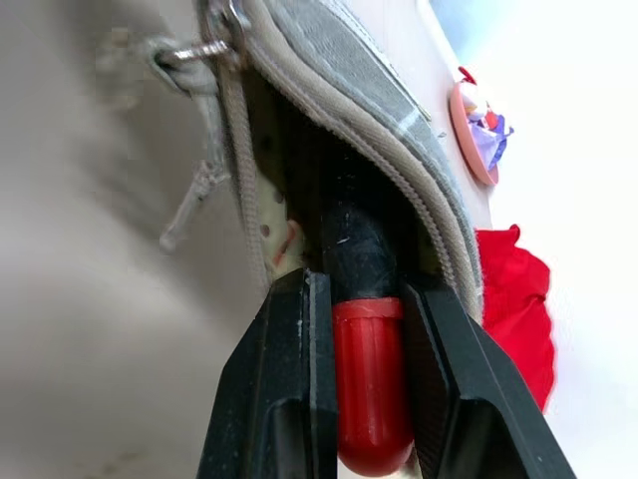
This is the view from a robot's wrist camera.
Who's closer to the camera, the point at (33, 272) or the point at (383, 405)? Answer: the point at (383, 405)
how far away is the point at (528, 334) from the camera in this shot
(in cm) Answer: around 49.3 centimeters
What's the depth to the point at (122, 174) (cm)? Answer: around 14.6 centimeters
